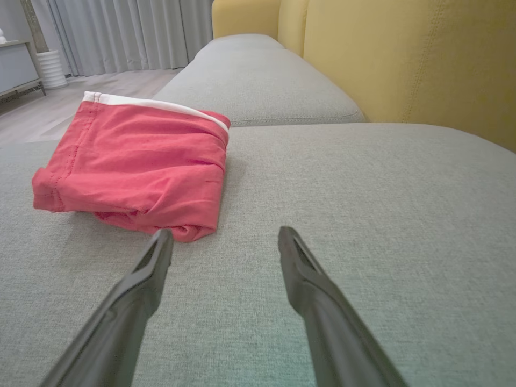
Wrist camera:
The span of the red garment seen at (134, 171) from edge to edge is 15cm.
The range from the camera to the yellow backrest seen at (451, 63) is 44cm.
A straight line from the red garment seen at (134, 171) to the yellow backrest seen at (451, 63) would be 56cm long.
